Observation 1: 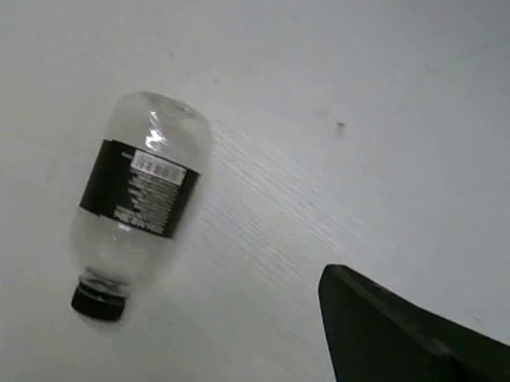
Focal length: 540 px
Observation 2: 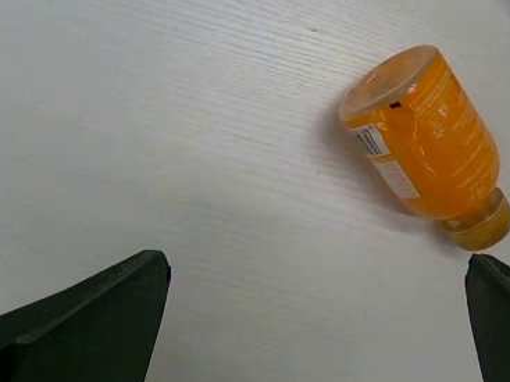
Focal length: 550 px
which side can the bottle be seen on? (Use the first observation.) Left.
